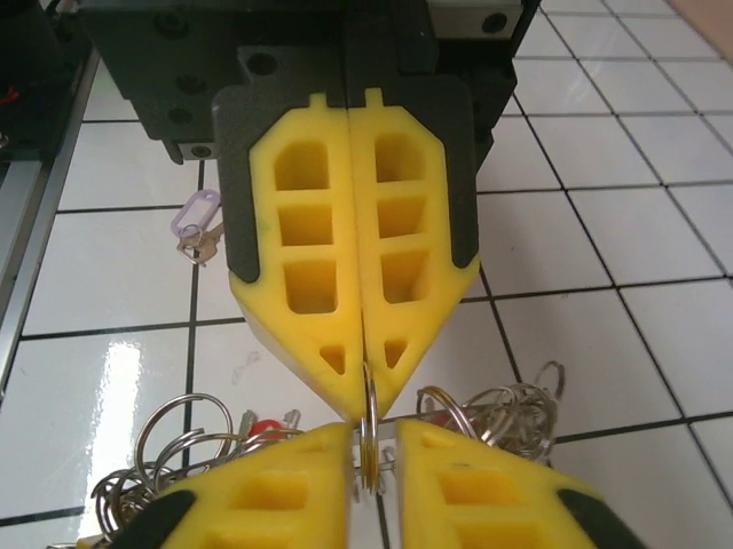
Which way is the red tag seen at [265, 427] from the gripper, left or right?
left
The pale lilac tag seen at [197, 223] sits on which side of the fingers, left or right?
left
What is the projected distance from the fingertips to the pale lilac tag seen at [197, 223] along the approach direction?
24.0 centimetres
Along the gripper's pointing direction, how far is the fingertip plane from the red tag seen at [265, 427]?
12.1 centimetres
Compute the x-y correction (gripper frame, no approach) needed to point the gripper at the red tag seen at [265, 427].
left: 5.9 centimetres; down: 11.4 centimetres
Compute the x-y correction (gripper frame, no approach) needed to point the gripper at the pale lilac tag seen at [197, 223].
left: 12.4 centimetres; down: 3.6 centimetres
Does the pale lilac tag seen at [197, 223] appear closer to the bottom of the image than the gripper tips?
no
